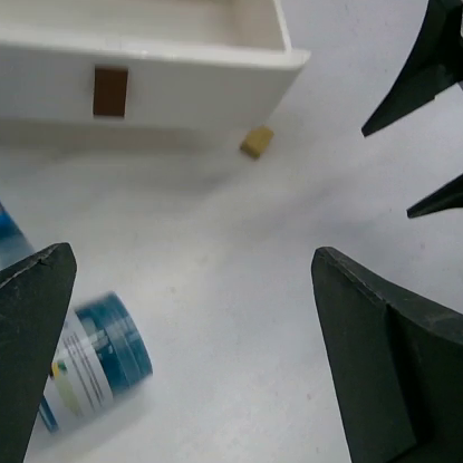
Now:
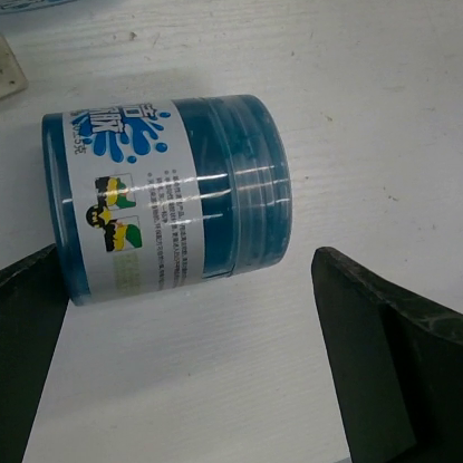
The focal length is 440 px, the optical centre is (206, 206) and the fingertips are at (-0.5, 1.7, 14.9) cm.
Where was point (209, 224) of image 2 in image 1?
[101, 357]
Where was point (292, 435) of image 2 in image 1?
out of view
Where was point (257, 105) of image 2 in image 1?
[112, 295]
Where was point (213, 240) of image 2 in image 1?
[107, 365]
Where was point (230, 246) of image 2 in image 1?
[118, 366]
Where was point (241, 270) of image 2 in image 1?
[132, 380]
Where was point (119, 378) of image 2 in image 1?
out of view
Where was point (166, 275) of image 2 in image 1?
[91, 392]
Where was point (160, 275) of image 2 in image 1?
[87, 393]
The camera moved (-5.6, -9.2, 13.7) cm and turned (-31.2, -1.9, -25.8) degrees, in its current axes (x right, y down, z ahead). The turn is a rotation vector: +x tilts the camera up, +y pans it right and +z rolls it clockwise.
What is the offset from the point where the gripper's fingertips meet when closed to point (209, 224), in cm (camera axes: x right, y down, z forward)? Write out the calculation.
Same point in image 1: (101, 357)
Lens distortion: small
Without the rotation = (101, 357) rotated by (31.2, 1.9, 25.8) degrees = (116, 61)
Disparity in y = 61 - 224 = -163 px
Pixels from centre = 61 - 206 = -145 px
Depth = (focal length · move down - pixels from centre · move ahead) / disparity = (440 · (-9.2) - (-145) · 13.7) / (-163) = (-4048 - (-1986.5)) / (-163) = -2061.5 / (-163) = 12.6 cm
Right of the camera = (x - centre x) · depth / focal length = (209 - 206) · 12.6 / 440 = 0.1 cm
Down from the camera = (y - centre y) · depth / focal length = (224 - 206) · 12.6 / 440 = 0.5 cm
From the fingertips = (right, down, depth) - fingertips = (0.1, 0.5, 12.6) - (-0.5, 1.7, 14.9) = (0.6, -1.2, -2.3) cm
Between the fingers? no
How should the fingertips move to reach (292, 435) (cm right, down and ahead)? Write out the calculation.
Same point in image 1: out of view, so can't triangulate
Depth by eye ≈ 24.3 cm
Right of the camera ≈ 4.8 cm
Down from the camera ≈ 12.8 cm
From the fingertips = (right, down, depth) - fingertips = (4.8, 12.8, 24.3) - (-0.5, 1.7, 14.9) = (5.3, 11.1, 9.4) cm
Between the fingers? no
